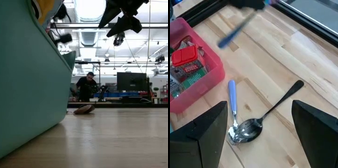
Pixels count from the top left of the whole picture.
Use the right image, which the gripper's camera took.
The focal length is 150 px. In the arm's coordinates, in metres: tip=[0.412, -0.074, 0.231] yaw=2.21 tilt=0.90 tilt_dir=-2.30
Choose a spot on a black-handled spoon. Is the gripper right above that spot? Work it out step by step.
Black-handled spoon: at (260, 120)
Where the gripper would land: (282, 148)
Offset right in the image ≈ -0.043 m
Offset up in the image ≈ 0.058 m
Image right, in the arm's axes = (cos(yaw), sin(yaw)) = (cos(2.21), sin(2.21)) = (-0.597, 0.803)
Image up, in the arm's axes = (-sin(yaw), cos(yaw)) = (-0.803, -0.597)
Move = offset right · image right + offset up · image up = -0.043 · (-0.597, 0.803) + 0.058 · (-0.803, -0.597) = (-0.021, -0.069) m
New position = tip + move = (0.412, -0.074) + (-0.021, -0.069) = (0.391, -0.143) m
Distance to move = √((-0.021)² + (-0.069)²) = 0.072 m
Lined up (within 0.02 m)? 0.072 ≥ 0.02, so no
